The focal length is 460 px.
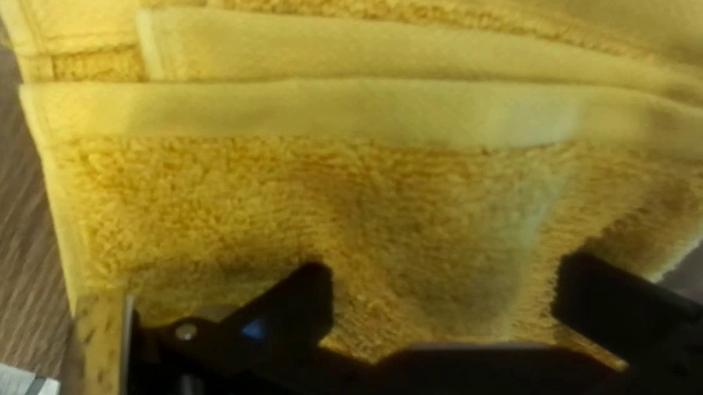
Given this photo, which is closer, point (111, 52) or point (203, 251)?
point (111, 52)

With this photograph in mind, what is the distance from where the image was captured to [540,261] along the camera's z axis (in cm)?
14.0

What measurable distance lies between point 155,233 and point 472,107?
9.0cm

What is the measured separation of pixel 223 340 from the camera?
0.094m

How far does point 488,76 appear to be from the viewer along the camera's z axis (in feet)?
0.382

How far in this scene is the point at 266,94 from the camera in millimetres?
114

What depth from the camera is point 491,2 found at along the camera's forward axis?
11.3cm

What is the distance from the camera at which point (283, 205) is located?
127 mm

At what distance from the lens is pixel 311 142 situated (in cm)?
12.0

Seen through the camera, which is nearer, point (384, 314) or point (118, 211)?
point (118, 211)

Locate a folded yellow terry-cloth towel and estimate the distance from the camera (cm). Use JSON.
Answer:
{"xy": [299, 204], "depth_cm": 12.8}

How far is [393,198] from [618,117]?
0.208 feet

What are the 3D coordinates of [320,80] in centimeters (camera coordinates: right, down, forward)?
(-0.8, -2.9, 11.4)

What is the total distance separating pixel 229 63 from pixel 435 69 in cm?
5.1

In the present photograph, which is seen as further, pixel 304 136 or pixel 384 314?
pixel 384 314

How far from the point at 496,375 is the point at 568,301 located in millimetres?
67

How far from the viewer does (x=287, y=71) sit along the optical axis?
113 mm

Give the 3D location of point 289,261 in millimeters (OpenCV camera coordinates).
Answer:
(-18, 19, 134)
